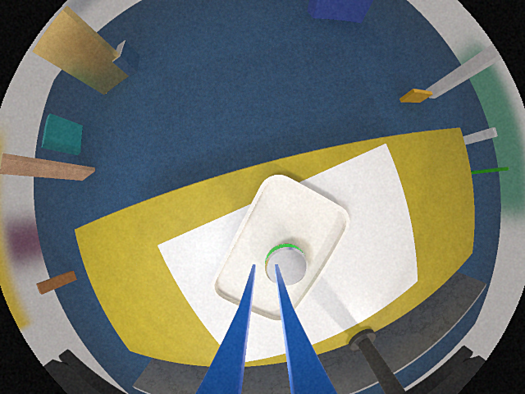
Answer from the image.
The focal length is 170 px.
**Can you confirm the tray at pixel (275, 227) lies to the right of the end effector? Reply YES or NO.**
YES

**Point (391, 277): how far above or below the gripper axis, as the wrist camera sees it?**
Point (391, 277) is 16.7 centimeters down.

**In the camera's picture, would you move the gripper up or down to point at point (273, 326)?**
Looks like down.

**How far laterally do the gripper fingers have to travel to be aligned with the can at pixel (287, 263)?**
Best guess: 4.4 centimeters right.

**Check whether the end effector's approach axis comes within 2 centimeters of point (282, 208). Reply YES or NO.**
NO

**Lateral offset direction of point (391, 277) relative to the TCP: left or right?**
Should be right.

